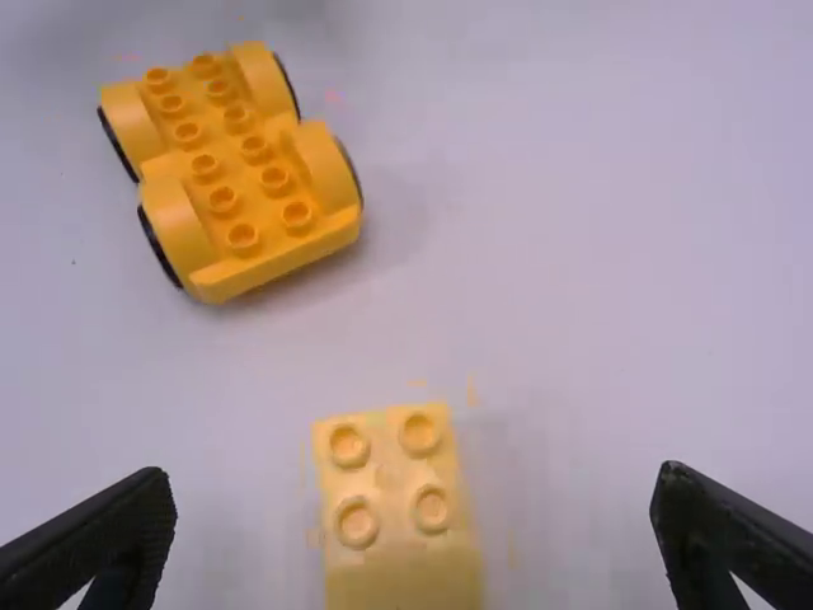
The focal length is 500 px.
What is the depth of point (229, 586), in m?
0.117
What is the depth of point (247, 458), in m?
0.131
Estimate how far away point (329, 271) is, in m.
0.161
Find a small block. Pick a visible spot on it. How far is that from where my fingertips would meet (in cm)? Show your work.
Where the fingertips would meet: at (411, 493), depth: about 9.5 cm
Small block: at (396, 573), depth: about 9.6 cm
Forward = object depth - fingertip depth = 9.6 - 9.5 = 0.1 cm
Right of the fingertips: about -0.3 cm
Down from the fingertips: about 1.6 cm
Distance = sqrt(forward^2 + right^2 + down^2) = sqrt(0.1^2 + (-0.3)^2 + 1.6^2) = 1.6 cm
